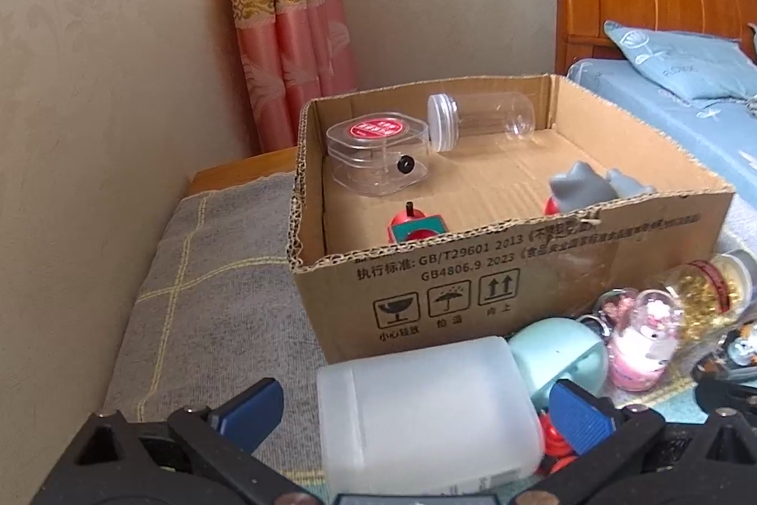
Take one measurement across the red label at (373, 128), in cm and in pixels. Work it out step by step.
Real size ≈ 4.5 cm
Endpoints: (348, 129), (404, 127)
Size in pixels = √((404 - 348)² + (129 - 127)²) = 56 px
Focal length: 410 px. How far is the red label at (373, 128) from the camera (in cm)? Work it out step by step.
Distance from the camera = focal length × real size / size in pixels = 410 × 4.5 / 56 = 32.9 cm
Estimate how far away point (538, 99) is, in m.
0.386
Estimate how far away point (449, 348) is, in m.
0.177
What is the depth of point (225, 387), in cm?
21.0
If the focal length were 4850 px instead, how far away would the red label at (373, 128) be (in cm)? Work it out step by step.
Distance from the camera = focal length × real size / size in pixels = 4850 × 4.5 / 56 = 389.7 cm
